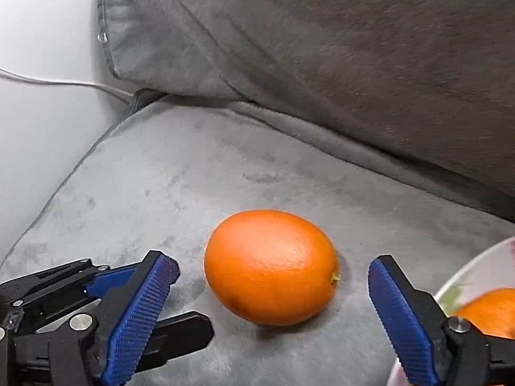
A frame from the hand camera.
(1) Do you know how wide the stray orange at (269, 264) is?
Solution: 7.1 centimetres
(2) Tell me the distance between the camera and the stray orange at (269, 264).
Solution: 14.8 centimetres
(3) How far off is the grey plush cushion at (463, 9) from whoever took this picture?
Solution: 9.5 centimetres
